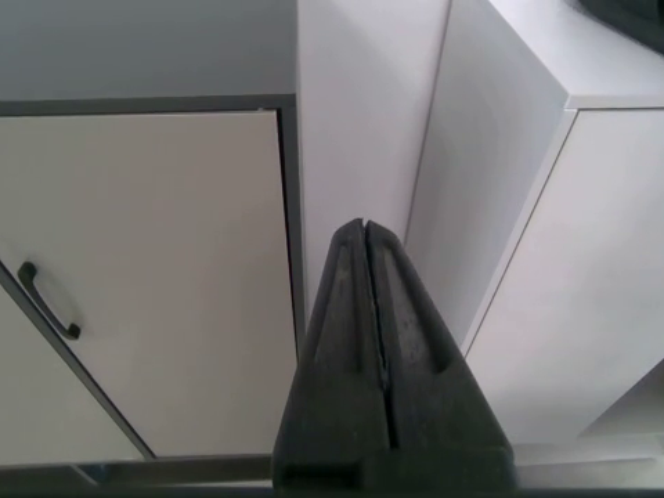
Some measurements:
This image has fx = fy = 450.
> What's the distance from my viewpoint to the dark-topped cabinet @ (94,277) in mm? Reply in plain English.
From the viewpoint of this photo, the dark-topped cabinet @ (94,277) is 372 millimeters away.
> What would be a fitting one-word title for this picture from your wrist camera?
Cabinets
> Which lies at a shorter distance from the camera: pixel (473,127) or pixel (284,379)? Reply in plain English.
Of pixel (473,127) and pixel (284,379), nearest the camera position is pixel (473,127).
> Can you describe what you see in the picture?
A closed dark gripper points toward pale cabinets, one with grey edging and a black handle, and another plain white one to the right.
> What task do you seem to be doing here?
No particular task is clear, as my gripper is closed, holds nothing visible and is just in front of some cabinets.
